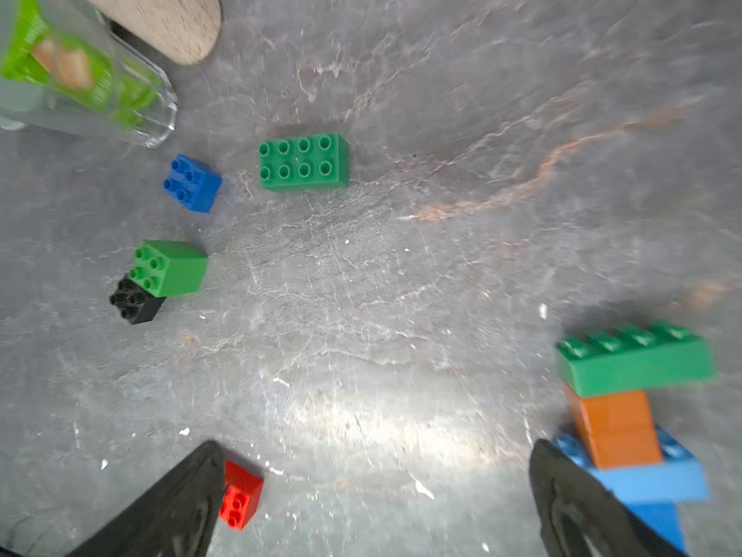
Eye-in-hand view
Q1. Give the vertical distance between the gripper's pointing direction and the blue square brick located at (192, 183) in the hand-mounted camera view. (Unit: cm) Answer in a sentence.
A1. You need 3.9 cm up.

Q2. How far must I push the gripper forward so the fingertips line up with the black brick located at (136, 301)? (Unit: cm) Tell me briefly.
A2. 16.6 cm.

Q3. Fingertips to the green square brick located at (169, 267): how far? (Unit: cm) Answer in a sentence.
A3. I estimate 22.4 cm.

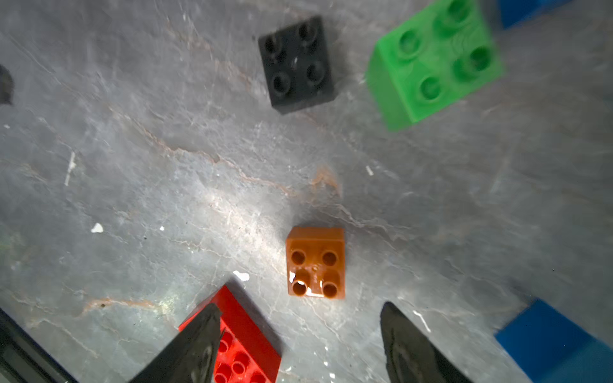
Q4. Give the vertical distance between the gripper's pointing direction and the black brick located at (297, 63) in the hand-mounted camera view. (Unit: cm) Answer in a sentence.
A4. You need 9.3 cm up.

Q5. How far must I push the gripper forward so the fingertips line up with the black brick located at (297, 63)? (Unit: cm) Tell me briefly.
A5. 5.2 cm.

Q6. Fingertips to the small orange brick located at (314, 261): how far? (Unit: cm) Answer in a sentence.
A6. I estimate 2.5 cm.

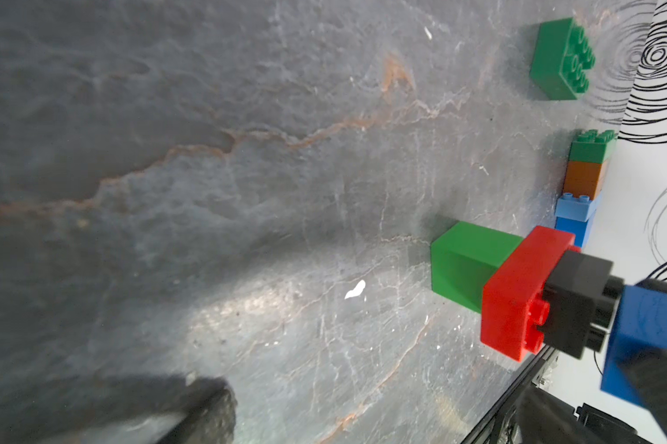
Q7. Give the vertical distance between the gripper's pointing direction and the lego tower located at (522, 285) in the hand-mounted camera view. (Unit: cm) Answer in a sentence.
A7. You need 1.2 cm up.

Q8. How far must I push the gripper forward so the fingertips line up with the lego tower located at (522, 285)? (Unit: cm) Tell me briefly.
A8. 4.2 cm.

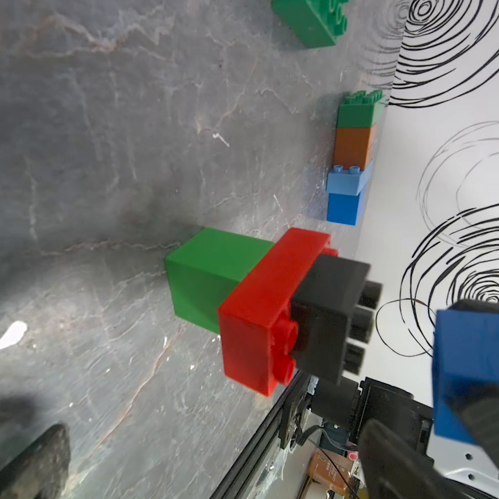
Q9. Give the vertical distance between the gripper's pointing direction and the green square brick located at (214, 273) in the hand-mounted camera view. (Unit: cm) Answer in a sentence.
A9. You need 3.2 cm up.

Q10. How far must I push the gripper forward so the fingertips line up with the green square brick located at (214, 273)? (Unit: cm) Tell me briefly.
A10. 4.3 cm.

